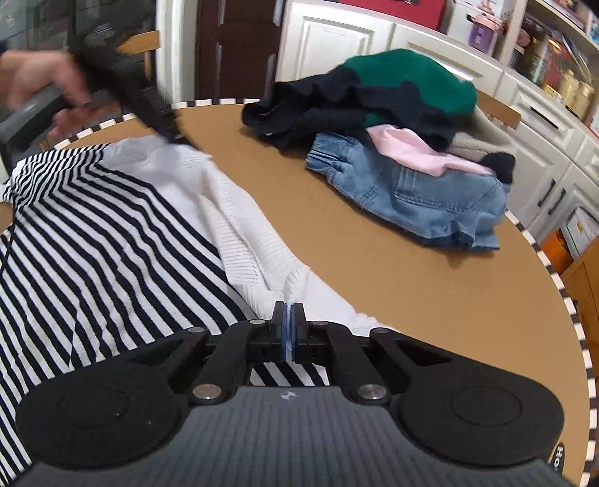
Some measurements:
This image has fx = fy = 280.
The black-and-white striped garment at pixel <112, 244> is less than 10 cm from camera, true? No.
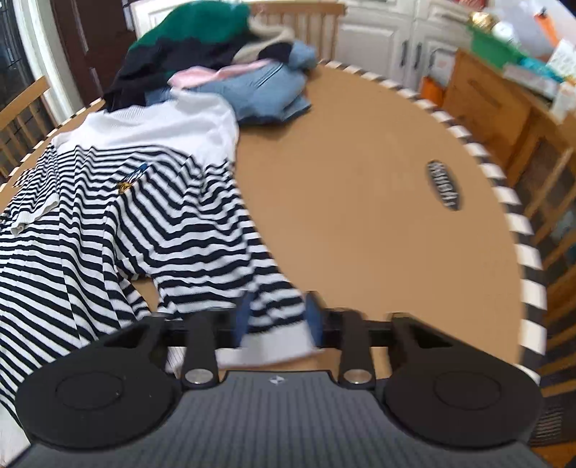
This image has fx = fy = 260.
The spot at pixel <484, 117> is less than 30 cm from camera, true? No.
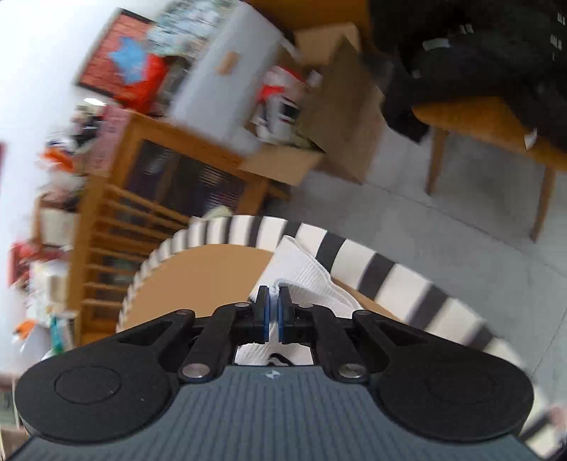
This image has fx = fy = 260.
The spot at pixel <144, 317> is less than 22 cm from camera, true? No.
